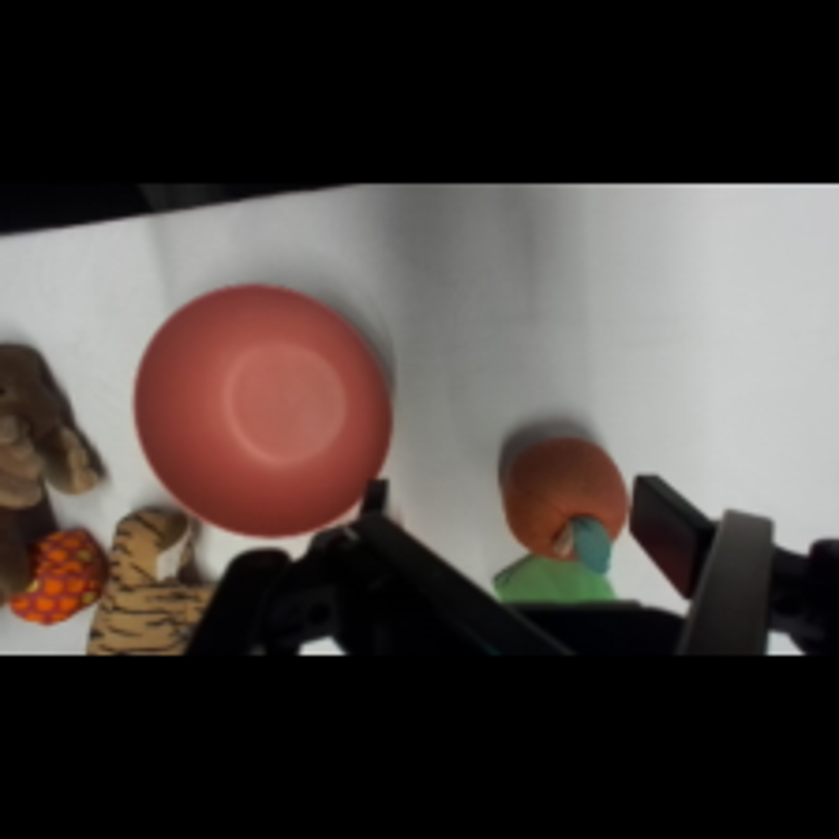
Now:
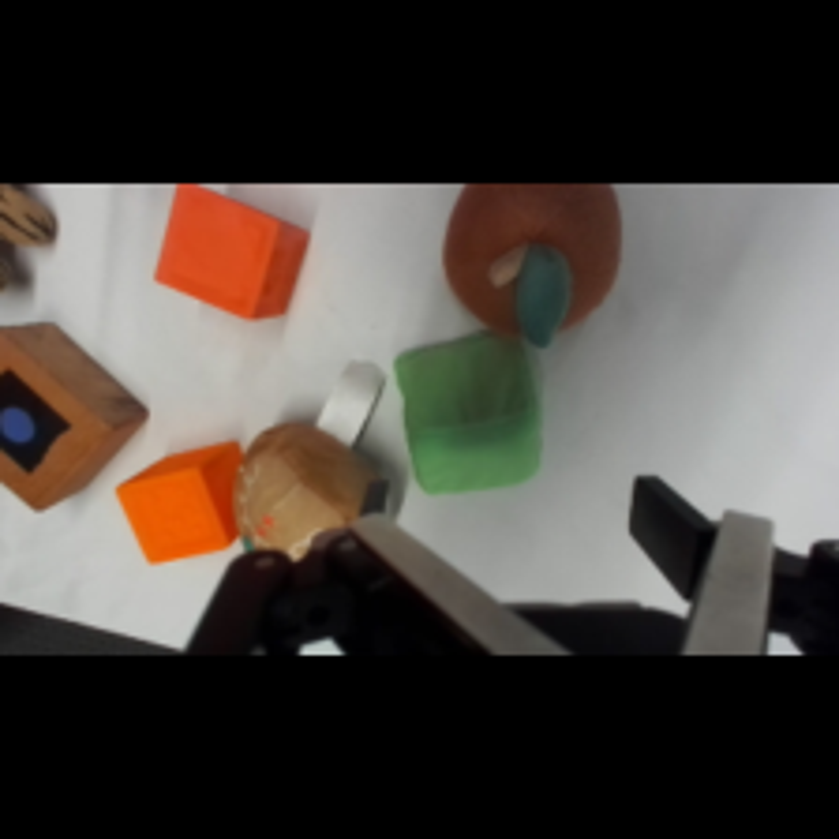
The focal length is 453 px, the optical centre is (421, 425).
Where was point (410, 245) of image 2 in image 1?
[473, 506]
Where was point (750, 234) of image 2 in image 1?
[699, 413]
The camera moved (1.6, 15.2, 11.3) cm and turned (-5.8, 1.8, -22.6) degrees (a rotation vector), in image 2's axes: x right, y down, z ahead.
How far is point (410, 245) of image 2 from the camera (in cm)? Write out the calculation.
Same point in image 1: (473, 506)
Lens distortion: small
With the camera's turn undone = (473, 506) rotated by (5.8, -1.8, 22.6) degrees = (433, 471)
Shift in y = 471 - 245 = 226 px
Pixels from centre = 471 - 425 = 46 px
Depth = (focal length * move down - pixels from centre * move ahead) / shift = (453 * 15.2 - 46 * 11.3) / 226 = (6885.6 - 519.8) / 226 = 6365.8 / 226 = 28.2 cm
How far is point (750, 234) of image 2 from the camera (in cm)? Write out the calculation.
Same point in image 1: (699, 413)
Lens distortion: small
With the camera's turn undone = (699, 413) rotated by (5.8, -1.8, 22.6) degrees = (672, 472)
Shift in y = 472 - 234 = 238 px
Pixels from centre = 472 - 425 = 47 px
Depth = (focal length * move down - pixels from centre * move ahead) / shift = (453 * 15.2 - 47 * 11.3) / 238 = (6885.6 - 531.1) / 238 = 6354.5 / 238 = 26.7 cm
